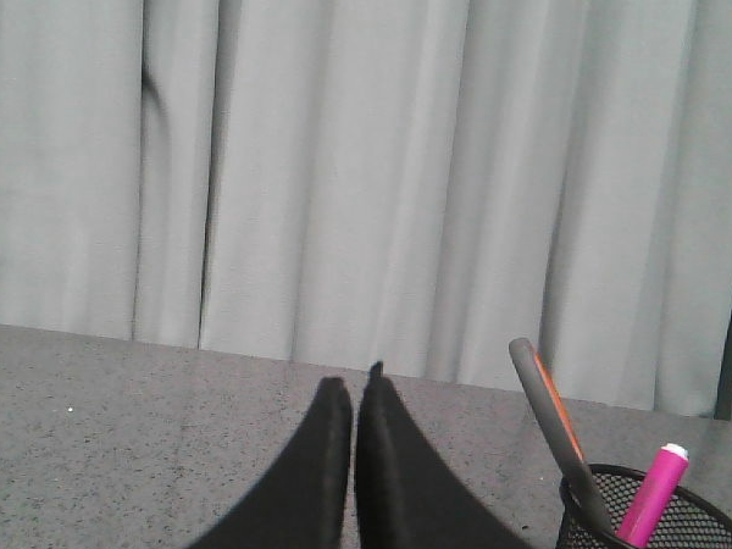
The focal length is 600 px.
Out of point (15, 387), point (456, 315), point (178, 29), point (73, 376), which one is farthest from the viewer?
point (456, 315)

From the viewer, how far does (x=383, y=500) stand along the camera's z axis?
0.245ft

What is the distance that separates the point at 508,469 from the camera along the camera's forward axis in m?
0.54

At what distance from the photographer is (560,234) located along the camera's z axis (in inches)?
28.45

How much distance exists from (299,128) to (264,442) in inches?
12.81

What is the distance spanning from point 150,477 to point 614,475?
306mm

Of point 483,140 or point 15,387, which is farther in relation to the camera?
point 483,140

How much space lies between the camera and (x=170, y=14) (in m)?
0.60

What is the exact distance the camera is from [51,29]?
1.954 feet

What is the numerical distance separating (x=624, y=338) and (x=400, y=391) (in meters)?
0.28

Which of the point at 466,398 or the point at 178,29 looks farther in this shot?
the point at 466,398

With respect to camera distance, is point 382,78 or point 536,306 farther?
point 536,306

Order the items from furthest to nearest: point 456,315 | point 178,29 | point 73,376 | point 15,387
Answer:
point 456,315, point 178,29, point 73,376, point 15,387

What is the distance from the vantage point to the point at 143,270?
2.179 ft

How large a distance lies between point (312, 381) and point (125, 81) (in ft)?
1.20

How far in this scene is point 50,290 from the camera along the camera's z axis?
2.142ft

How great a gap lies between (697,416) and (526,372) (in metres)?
0.61

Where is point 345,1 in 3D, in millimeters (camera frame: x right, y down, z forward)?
(-22, -295, 643)

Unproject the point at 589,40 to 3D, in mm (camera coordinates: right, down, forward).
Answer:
(251, -263, 674)

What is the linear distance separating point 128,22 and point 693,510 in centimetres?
62.0

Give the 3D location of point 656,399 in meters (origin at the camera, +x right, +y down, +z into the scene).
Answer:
(0.367, 0.157, 0.779)

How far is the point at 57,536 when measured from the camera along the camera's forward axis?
360 mm

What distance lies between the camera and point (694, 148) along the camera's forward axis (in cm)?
72.3
